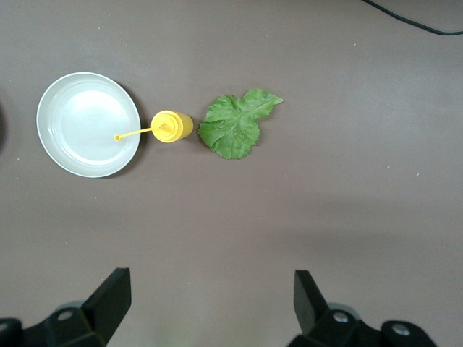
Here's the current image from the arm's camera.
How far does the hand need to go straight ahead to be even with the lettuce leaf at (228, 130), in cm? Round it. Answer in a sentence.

Looking down the gripper's axis, the fingertips are behind the lettuce leaf at (228, 130) by 39 cm.

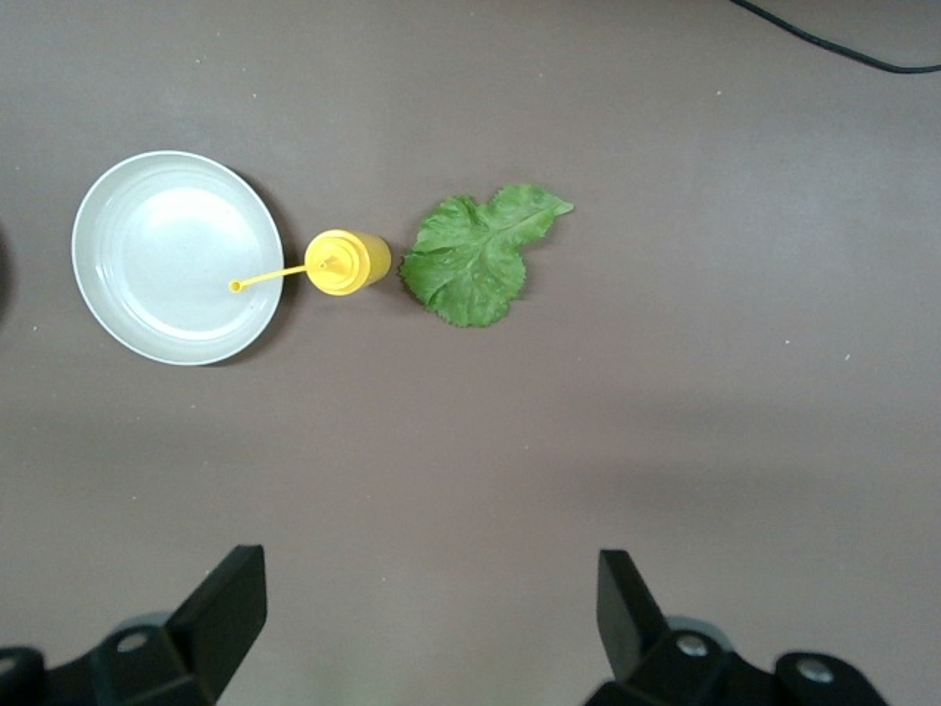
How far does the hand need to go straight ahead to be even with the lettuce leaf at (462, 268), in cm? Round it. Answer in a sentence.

Looking down the gripper's axis, the fingertips are behind the lettuce leaf at (462, 268) by 39 cm.

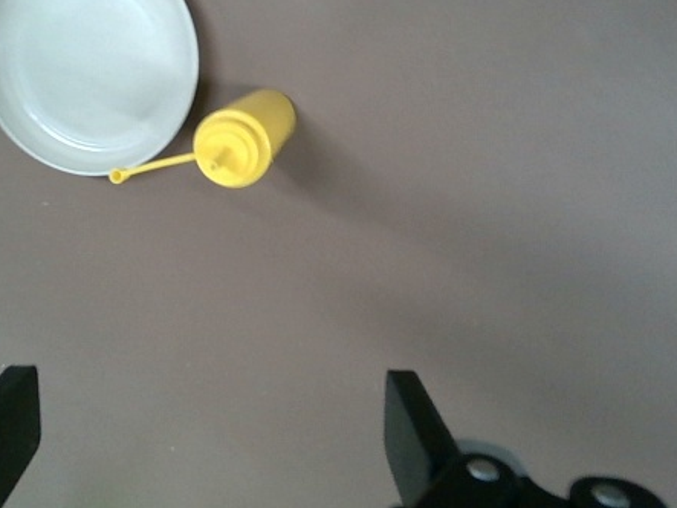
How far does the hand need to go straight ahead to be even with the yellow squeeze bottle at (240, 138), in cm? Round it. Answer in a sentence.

Looking down the gripper's axis, the fingertips are behind the yellow squeeze bottle at (240, 138) by 19 cm.

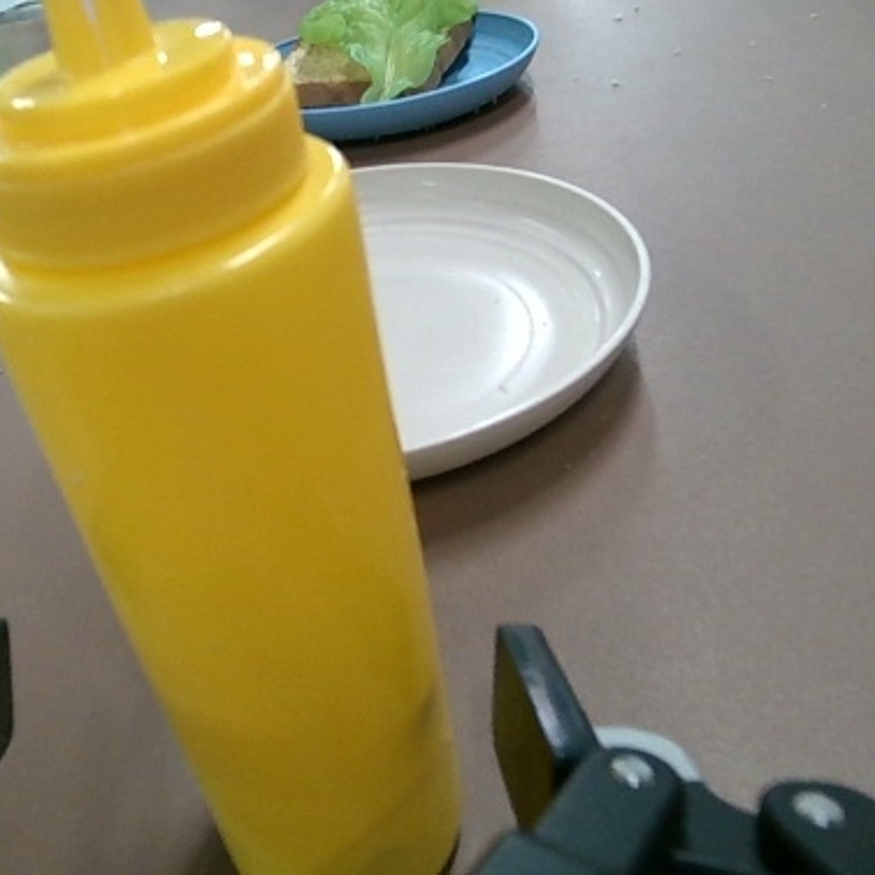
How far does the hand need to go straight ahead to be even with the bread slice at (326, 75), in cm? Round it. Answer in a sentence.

Looking down the gripper's axis, the fingertips are behind the bread slice at (326, 75) by 40 cm.

